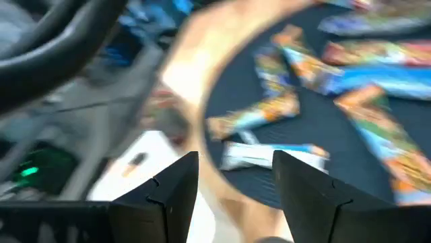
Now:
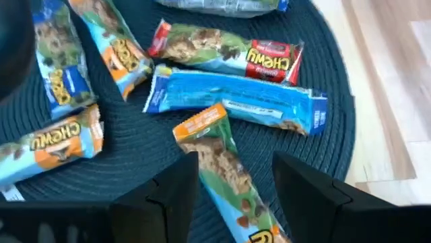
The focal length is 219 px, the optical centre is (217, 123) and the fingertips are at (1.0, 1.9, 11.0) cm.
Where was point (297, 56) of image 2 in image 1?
out of view
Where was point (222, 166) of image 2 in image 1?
[374, 115]
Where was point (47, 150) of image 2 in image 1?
[269, 110]
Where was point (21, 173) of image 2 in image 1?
[255, 122]
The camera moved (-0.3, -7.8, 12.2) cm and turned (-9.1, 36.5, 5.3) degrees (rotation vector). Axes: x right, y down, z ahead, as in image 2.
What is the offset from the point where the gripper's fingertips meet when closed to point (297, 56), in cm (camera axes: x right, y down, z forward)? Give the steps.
Same point in image 1: out of view, so can't triangulate
Depth ≈ 17.1 cm
Right of the camera ≈ 6.4 cm
Down from the camera ≈ -5.3 cm
Offset = (right, down, depth) − fingertips = (6.4, -5.3, 17.1) − (1.0, 1.9, 11.0) = (5.4, -7.2, 6.1) cm
Would the fingertips close on that exact spot? no
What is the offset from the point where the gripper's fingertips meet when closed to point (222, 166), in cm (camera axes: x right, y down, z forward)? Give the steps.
Same point in image 1: (374, 115)
Lens distortion: small
Without the rotation = (374, 115) rotated by (9.1, -36.5, -5.3) degrees = (212, 77)
Shift in y = 77 − 166 = -89 px
Pixels from centre = 77 − 123 = -46 px
Depth = (focal length × move down − pixels from centre × move ahead) ÷ shift = (219 × (-7.8) − (-46) × 12.2) ÷ (-89) = (-1708.2 − (-561.2)) ÷ (-89) = -1147 ÷ (-89) = 12.9 cm
Right of the camera = (x − centre x) × depth ÷ focal length = (222 − 217) × 12.9 ÷ 219 = 0.3 cm
Down from the camera = (y − centre y) × depth ÷ focal length = (166 − 123) × 12.9 ÷ 219 = 2.5 cm
Offset = (right, down, depth) − fingertips = (0.3, 2.5, 12.9) − (1.0, 1.9, 11.0) = (-0.7, 0.6, 1.9) cm
Would the fingertips close on that exact spot? no
